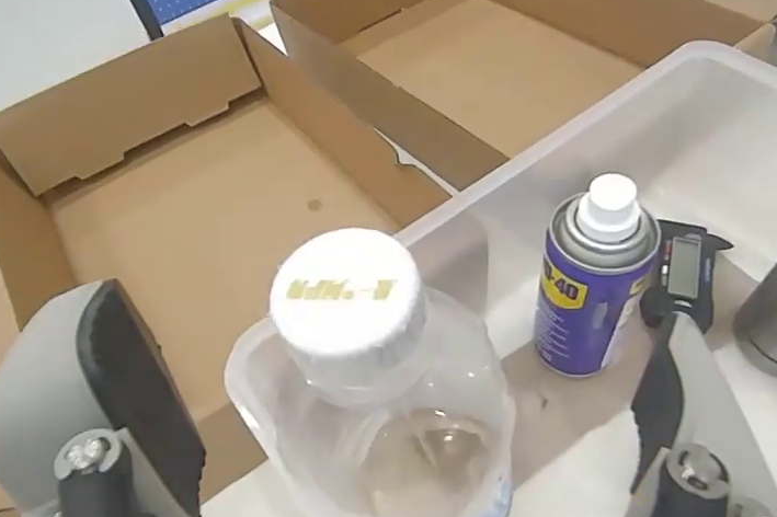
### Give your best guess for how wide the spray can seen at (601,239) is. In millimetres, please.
Somewhere near 41 millimetres.

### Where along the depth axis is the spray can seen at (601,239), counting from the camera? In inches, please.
7.9 inches, roughly.

